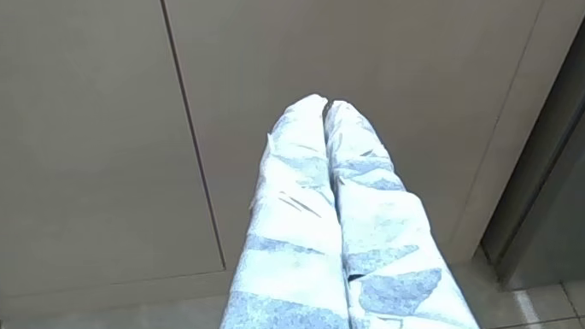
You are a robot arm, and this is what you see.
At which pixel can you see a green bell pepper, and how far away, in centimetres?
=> I can't answer that: there isn't a green bell pepper in the photo.
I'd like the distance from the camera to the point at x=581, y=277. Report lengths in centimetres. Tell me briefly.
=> 119 centimetres, roughly.
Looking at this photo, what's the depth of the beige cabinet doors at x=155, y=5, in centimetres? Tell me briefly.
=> Roughly 63 centimetres.
